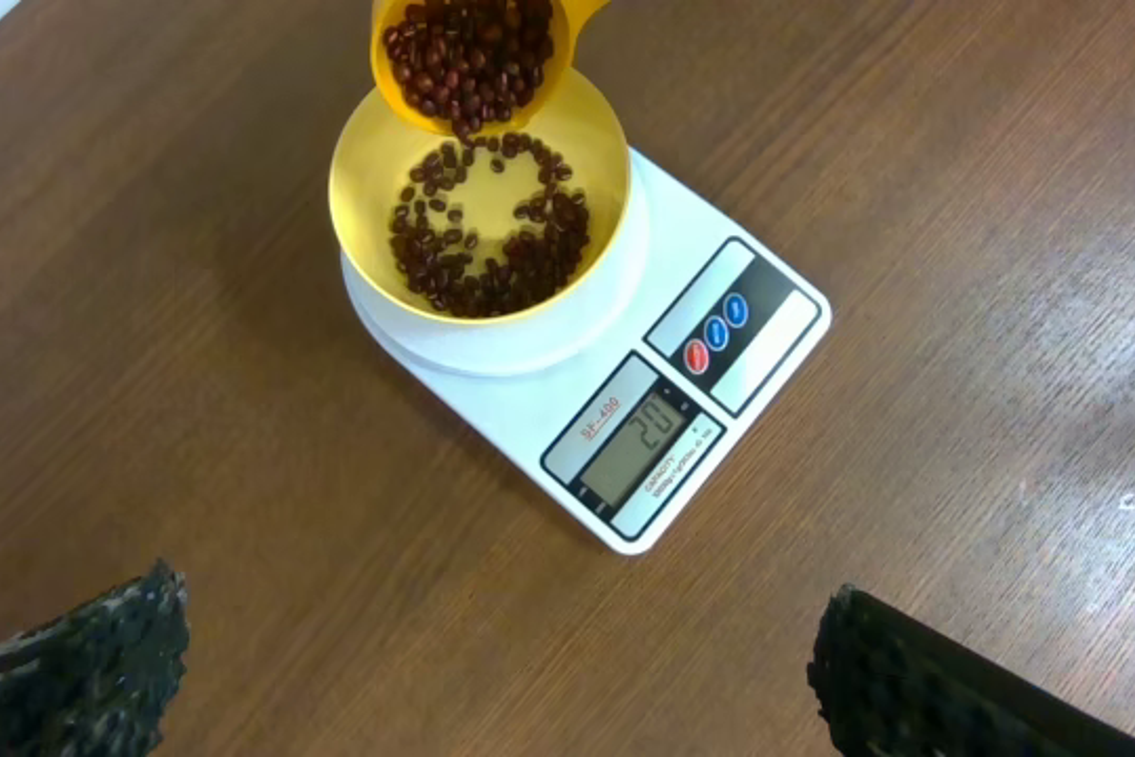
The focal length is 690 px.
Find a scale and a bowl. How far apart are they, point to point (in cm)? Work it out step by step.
Scale: pixel (616, 387), depth ≈ 30.9 cm
Bowl: pixel (381, 148), depth ≈ 29.6 cm
Gap in the image plane ≈ 14.7 cm
Depth gap = 30.9 - 29.6 = 1.3 cm
Straight-line distance = √(gap in the image plane² + depth gap²) = √(14.7² + 1.3²) = 14.8 cm
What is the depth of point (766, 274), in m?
0.318
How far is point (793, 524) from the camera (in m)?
0.311
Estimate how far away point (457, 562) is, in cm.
31.8
